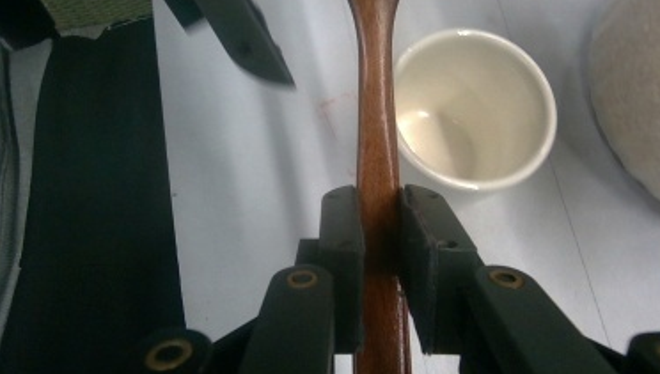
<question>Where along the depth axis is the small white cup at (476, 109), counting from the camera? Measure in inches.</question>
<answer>Approximately 7.1 inches.</answer>
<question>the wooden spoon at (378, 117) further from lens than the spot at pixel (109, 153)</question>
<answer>No.</answer>
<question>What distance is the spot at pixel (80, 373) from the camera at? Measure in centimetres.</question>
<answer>Approximately 24.3 centimetres.</answer>
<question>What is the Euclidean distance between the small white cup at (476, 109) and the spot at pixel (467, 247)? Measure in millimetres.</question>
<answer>Approximately 124 millimetres.</answer>
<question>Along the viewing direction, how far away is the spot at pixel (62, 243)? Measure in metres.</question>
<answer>Approximately 0.267 metres.</answer>
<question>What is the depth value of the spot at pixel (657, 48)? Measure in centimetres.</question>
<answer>Approximately 14.8 centimetres.</answer>
